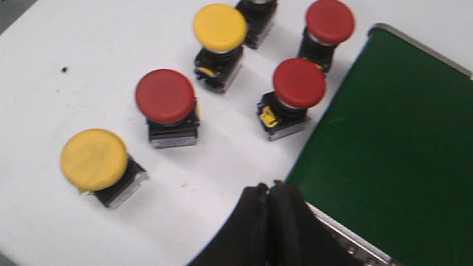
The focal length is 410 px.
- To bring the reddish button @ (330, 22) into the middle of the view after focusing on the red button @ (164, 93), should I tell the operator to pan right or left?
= right
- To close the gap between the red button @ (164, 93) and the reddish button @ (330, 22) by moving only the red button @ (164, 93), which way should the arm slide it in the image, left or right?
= right
